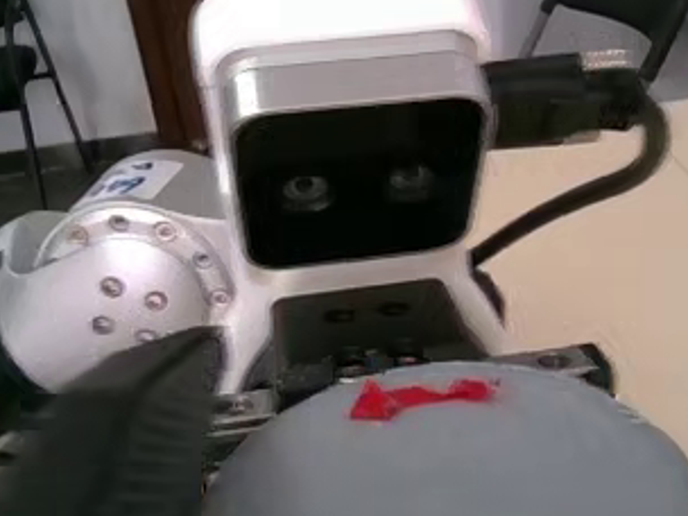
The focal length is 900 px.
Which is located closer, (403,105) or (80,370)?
(403,105)

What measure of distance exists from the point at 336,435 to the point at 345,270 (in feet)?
0.242

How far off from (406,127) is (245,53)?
1.05 inches

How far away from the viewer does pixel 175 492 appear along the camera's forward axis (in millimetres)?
76

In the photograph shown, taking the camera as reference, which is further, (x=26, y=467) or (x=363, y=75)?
(x=363, y=75)

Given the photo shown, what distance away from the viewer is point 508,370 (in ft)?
0.324

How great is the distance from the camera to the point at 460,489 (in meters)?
0.082

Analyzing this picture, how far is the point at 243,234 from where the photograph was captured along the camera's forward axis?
6.06 inches

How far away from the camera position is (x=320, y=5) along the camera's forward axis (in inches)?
5.58

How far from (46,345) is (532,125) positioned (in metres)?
0.159

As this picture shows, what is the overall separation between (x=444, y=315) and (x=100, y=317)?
12.4cm

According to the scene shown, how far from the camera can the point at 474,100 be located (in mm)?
140

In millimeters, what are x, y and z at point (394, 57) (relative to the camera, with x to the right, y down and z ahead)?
(8, -31, 139)

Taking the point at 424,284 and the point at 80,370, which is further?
the point at 80,370

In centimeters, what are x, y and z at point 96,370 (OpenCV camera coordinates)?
(-2.2, 1.0, 8.1)

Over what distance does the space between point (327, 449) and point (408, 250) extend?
77 millimetres

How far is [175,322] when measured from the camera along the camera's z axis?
24.9 centimetres

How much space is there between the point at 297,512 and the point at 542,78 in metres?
0.101

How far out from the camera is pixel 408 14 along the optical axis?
0.143 m

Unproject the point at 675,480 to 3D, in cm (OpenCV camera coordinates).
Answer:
(3.0, 2.0, 7.9)

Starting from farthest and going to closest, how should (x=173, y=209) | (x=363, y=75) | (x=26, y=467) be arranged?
(x=173, y=209) → (x=363, y=75) → (x=26, y=467)

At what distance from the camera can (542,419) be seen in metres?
0.089

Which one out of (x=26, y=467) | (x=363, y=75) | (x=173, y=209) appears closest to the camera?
(x=26, y=467)
